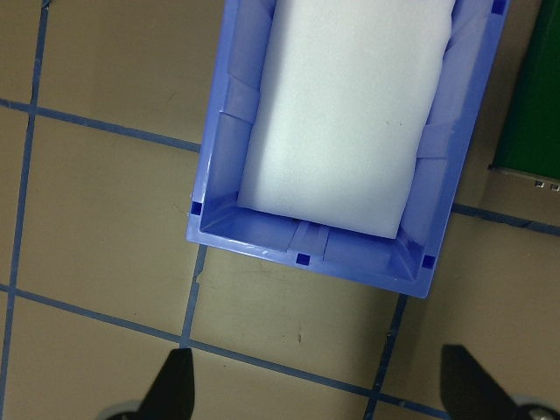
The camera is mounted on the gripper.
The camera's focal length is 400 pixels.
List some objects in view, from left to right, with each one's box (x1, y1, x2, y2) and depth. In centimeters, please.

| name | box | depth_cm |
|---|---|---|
| blue plastic bin | [187, 0, 509, 298] | 35.2 |
| white foam block | [238, 0, 454, 238] | 40.6 |

